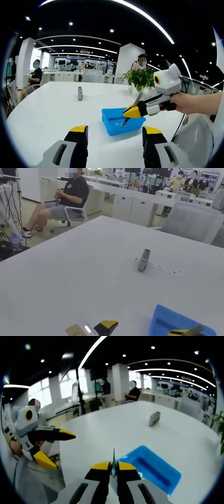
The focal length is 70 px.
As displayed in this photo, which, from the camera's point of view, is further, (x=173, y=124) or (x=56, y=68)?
(x=56, y=68)

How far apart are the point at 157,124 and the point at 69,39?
490.0 centimetres

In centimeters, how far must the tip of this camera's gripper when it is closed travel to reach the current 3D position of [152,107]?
9.4

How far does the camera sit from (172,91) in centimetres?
14.5

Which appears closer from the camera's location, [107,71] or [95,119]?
[95,119]

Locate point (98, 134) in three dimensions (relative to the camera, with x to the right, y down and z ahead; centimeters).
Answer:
(-6.3, 16.1, 23.2)

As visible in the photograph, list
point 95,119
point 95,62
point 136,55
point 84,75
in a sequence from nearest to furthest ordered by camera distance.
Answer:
point 95,119 → point 84,75 → point 136,55 → point 95,62

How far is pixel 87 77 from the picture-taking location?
5.140ft

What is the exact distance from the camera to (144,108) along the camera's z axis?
0.17m

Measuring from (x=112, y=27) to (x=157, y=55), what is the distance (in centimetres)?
307.8

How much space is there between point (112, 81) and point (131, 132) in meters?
3.89

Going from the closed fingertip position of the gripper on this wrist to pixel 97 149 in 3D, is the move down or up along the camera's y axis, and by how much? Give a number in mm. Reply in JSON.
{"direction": "down", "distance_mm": 121}

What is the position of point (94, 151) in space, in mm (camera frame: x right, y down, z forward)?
(-64, 181, 159)

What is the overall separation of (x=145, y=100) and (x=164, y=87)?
0.234ft

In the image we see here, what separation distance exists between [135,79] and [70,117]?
681 millimetres

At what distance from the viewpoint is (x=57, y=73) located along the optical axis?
190.5 centimetres

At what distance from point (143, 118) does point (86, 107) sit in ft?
1.04

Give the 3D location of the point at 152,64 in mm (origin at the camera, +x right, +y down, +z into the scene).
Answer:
(2675, -1976, 4732)

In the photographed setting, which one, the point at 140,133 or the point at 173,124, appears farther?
the point at 173,124

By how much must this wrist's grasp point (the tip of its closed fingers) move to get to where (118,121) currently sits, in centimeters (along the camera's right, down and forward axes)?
(0.9, 8.6, 21.6)

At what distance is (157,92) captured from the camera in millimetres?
214

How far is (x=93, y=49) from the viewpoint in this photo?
439.5 centimetres

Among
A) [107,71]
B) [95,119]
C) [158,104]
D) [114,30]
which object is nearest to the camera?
[158,104]

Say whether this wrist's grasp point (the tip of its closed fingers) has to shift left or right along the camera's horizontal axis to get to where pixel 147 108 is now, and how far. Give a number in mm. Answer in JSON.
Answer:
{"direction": "right", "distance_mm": 72}

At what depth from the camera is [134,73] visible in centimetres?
76.4

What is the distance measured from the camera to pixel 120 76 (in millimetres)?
3467

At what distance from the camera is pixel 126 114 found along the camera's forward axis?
192 mm
